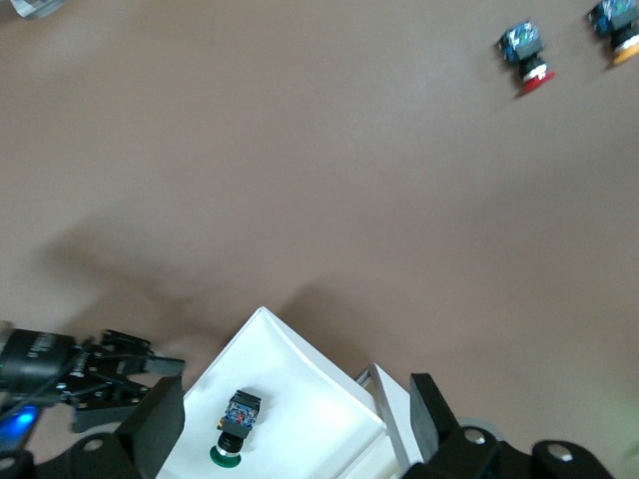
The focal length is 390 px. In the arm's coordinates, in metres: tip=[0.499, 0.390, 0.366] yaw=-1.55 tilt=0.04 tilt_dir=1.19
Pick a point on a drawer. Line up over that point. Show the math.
Drawer: at (300, 399)
Spot straight below the gripper: (321, 257)
Offset right in the image ≈ -0.025 m
Offset up in the image ≈ -0.162 m
Image right, in the arm's axes = (cos(yaw), sin(yaw)) = (cos(-1.55), sin(-1.55)) = (0.021, -1.000)
Image up, in the arm's axes = (-sin(yaw), cos(yaw)) = (1.000, 0.021)
Move = offset right · image right + offset up · image up = -0.025 · (0.021, -1.000) + (-0.162) · (1.000, 0.021) = (-0.163, 0.022) m
Goal = tip + move = (0.499, 0.390) + (-0.163, 0.022) = (0.336, 0.412) m
Distance to move = √((-0.163)² + 0.022²) = 0.164 m
Lined up before the move (within 0.02 m)? 0.164 ≥ 0.02, so no
